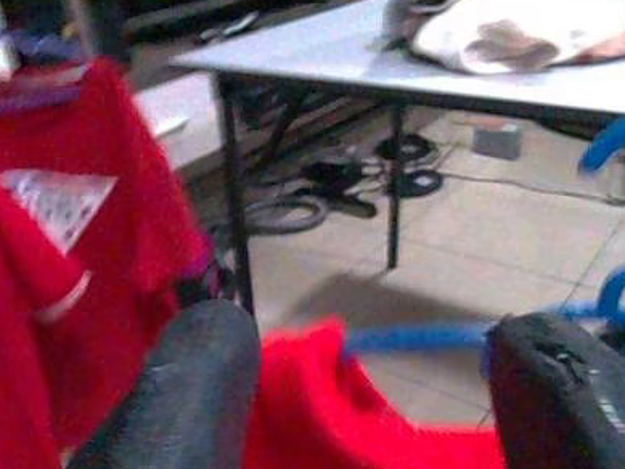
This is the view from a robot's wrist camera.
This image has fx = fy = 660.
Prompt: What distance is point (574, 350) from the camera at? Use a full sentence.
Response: Point (574, 350) has a depth from the camera of 0.078 m.

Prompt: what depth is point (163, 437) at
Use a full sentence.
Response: From where the picture was taken, point (163, 437) is about 0.063 m away.

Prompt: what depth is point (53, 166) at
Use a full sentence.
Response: The distance from the camera to point (53, 166) comes out to 0.795 m.

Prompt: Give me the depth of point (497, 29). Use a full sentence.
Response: Along the camera's viewing axis, point (497, 29) is 0.854 m out.

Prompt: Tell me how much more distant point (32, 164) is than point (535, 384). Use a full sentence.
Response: In this image, point (32, 164) is behind point (535, 384) by roughly 0.708 m.

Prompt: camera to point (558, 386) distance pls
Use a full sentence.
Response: Point (558, 386) sits 0.073 m from the camera.

